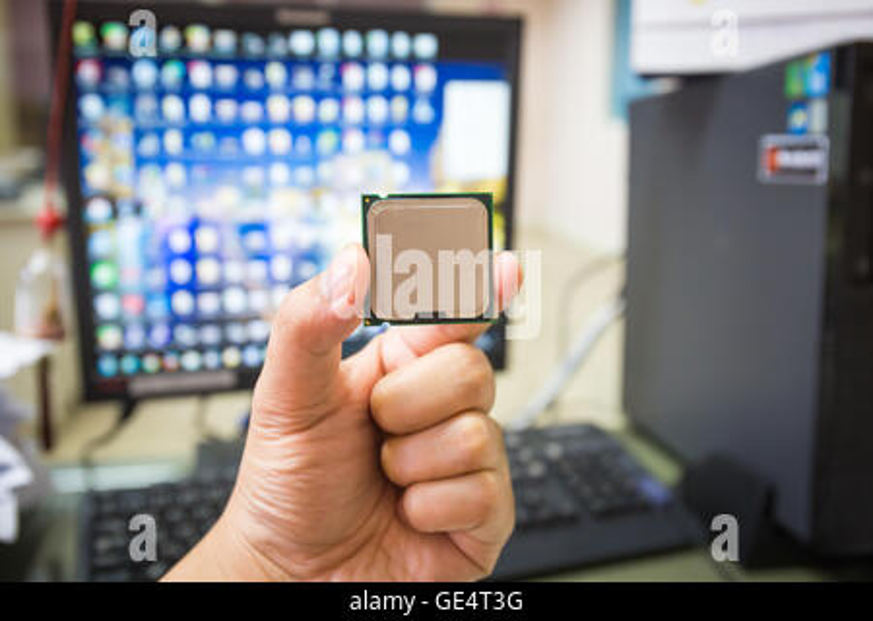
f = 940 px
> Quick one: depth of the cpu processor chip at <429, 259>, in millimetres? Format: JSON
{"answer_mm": 275}
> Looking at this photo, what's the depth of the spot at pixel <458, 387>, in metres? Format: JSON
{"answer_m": 0.343}
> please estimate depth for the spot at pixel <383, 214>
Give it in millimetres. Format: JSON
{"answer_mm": 278}
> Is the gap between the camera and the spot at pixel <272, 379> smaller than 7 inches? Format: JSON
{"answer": false}
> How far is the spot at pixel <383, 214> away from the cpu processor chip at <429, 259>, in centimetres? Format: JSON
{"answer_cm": 1.9}
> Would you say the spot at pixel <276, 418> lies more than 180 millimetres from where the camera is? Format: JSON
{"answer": true}
